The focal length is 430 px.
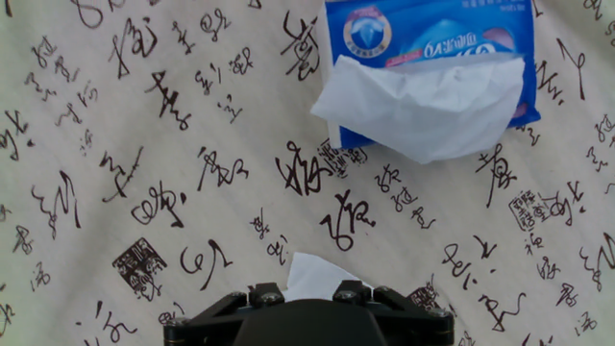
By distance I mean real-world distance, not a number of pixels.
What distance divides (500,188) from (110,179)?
0.289 m

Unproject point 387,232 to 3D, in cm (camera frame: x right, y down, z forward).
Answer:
(5.9, 4.1, 33.3)

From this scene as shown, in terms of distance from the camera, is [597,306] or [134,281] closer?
[134,281]

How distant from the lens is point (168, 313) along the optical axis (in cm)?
32.6

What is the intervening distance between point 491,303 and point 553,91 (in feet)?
0.555

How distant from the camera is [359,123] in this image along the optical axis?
0.263 meters

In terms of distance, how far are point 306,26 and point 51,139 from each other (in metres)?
0.197

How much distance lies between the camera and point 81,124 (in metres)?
0.307

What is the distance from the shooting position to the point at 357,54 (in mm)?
271

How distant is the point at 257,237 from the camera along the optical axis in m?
0.327

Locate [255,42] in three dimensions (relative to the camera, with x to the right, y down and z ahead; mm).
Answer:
(-40, -98, 312)

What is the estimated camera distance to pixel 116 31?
0.300m

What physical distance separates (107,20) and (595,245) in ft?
1.320

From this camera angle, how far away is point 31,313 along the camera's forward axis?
0.316 m

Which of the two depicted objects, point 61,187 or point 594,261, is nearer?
point 61,187

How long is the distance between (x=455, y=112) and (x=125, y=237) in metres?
0.244

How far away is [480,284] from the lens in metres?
0.338

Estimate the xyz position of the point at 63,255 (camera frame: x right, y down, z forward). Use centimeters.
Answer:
(-17.8, 5.5, 31.4)

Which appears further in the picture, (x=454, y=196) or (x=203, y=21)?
(x=454, y=196)

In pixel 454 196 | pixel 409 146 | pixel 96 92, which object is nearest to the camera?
pixel 409 146

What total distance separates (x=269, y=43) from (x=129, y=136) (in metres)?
0.120

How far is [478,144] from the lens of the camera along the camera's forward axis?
0.289m

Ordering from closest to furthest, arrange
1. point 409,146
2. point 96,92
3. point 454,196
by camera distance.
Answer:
1. point 409,146
2. point 96,92
3. point 454,196
